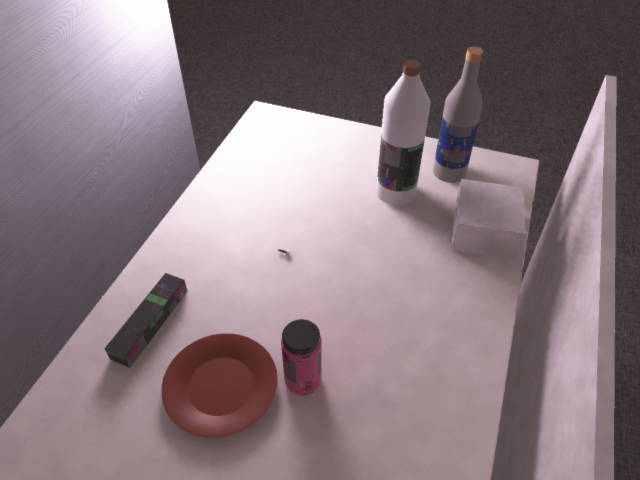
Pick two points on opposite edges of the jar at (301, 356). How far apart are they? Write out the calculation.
True size ≈ 5.9 cm
Opposite edges: (282, 356), (321, 356)
Size in the image = 321 - 282 = 39 px
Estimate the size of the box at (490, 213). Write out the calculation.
True size ≈ 14.9 cm
Opposite edges: (485, 254), (495, 184)
Size in the image = √((495 - 485)² + (254 - 184)²) = 71 px
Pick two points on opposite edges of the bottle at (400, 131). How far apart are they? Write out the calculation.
True size ≈ 8.2 cm
Opposite edges: (382, 129), (424, 135)
Size in the image = √((424 - 382)² + (135 - 129)²) = 42 px
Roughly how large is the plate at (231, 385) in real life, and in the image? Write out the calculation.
True size ≈ 18.4 cm
Opposite edges: (162, 385), (276, 385)
Size in the image = 276 - 162 = 114 px
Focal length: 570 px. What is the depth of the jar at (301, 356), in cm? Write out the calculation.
Depth = focal length × true size / size in the image = 570 × 5.9 / 39 = 86.2 cm
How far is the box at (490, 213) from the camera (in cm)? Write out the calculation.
Depth = focal length × true size / size in the image = 570 × 14.9 / 71 = 119.6 cm
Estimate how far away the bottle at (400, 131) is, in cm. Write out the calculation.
Depth = focal length × true size / size in the image = 570 × 8.2 / 42 = 111.3 cm
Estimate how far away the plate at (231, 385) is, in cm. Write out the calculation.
Depth = focal length × true size / size in the image = 570 × 18.4 / 114 = 92.0 cm
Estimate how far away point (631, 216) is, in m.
2.213
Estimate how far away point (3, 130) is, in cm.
102.7
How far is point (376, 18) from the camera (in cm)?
335.2
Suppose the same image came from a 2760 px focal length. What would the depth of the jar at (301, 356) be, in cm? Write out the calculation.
Depth = focal length × true size / size in the image = 2760 × 5.9 / 39 = 417.5 cm
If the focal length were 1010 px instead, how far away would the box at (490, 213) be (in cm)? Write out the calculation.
Depth = focal length × true size / size in the image = 1010 × 14.9 / 71 = 212.0 cm
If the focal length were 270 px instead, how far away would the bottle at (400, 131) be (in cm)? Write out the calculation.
Depth = focal length × true size / size in the image = 270 × 8.2 / 42 = 52.7 cm
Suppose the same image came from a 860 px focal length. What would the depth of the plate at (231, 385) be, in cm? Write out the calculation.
Depth = focal length × true size / size in the image = 860 × 18.4 / 114 = 138.8 cm
